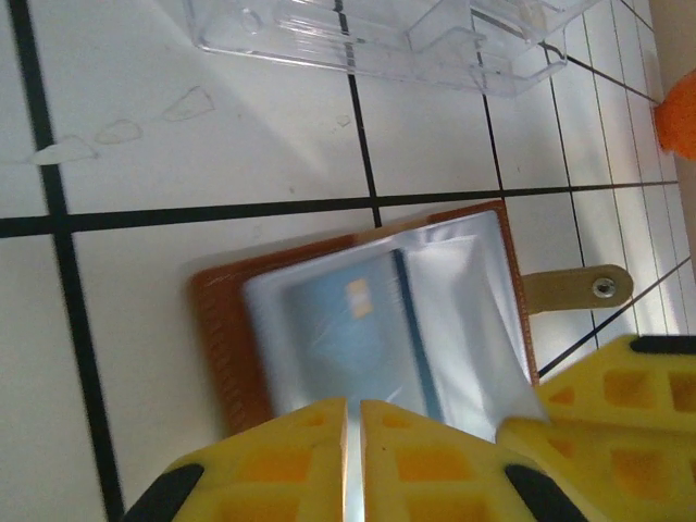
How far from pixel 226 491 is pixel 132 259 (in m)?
0.063

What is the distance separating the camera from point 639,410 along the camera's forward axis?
96 millimetres

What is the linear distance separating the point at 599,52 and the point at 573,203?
18.3cm

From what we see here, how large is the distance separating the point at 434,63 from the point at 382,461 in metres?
0.180

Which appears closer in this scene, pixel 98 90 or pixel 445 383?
pixel 98 90

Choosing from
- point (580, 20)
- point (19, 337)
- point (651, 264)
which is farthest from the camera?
point (651, 264)

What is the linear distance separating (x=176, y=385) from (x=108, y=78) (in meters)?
0.075

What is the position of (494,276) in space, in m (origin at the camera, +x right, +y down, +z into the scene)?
(0.069, 0.006, 0.201)

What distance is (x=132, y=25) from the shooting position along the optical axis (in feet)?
0.348

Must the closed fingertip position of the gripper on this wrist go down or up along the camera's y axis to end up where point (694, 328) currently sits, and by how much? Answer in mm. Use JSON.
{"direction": "down", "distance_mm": 46}

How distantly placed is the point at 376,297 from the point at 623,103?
41.0 cm

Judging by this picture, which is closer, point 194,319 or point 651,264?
point 194,319

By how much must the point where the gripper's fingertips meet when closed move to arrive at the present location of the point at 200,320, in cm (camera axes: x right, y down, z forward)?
(-3.8, -2.0, 1.5)

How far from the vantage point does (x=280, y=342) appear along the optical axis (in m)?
0.120

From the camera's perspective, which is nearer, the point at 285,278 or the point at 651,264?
the point at 285,278

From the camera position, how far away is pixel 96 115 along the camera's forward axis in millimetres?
99

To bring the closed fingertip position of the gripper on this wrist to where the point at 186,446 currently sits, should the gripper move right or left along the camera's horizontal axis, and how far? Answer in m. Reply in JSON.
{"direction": "left", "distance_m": 0.040}

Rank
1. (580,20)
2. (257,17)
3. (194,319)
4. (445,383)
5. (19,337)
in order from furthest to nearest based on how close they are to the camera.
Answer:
(580,20), (445,383), (257,17), (194,319), (19,337)

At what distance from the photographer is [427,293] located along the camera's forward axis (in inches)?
6.42

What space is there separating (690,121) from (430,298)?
1.609ft

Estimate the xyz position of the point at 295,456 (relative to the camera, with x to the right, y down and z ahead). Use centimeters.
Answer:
(-0.9, 3.2, 7.2)

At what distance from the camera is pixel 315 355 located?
12.7cm

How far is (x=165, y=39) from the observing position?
11.2 cm

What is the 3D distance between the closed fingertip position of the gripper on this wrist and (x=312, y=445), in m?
0.024

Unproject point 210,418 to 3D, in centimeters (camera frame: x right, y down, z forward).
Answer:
(-3.4, 3.9, 10.9)

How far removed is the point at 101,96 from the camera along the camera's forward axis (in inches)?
3.93

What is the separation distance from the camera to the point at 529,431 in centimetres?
10.3
